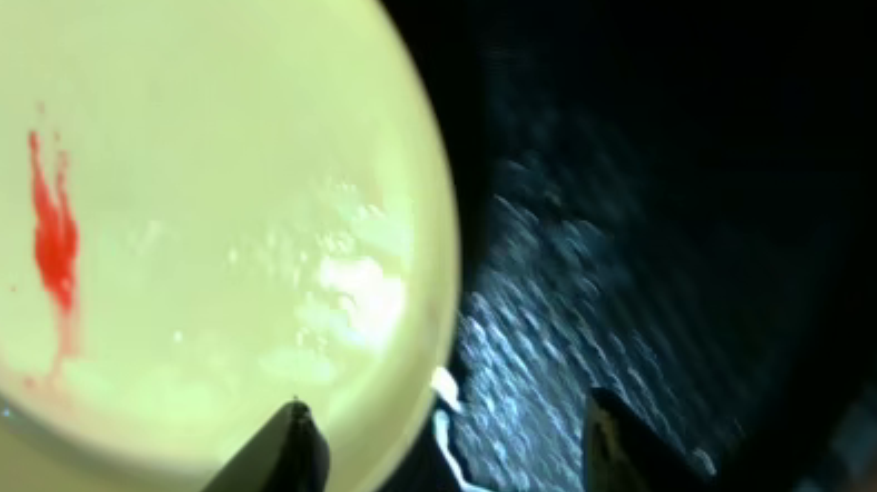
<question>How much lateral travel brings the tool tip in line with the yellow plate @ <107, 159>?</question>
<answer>Around 8.0 cm to the left.</answer>
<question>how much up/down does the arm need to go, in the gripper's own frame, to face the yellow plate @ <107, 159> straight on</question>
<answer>That's 0.5 cm up, gripper frame.</answer>
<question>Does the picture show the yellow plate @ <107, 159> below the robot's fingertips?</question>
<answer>No.</answer>
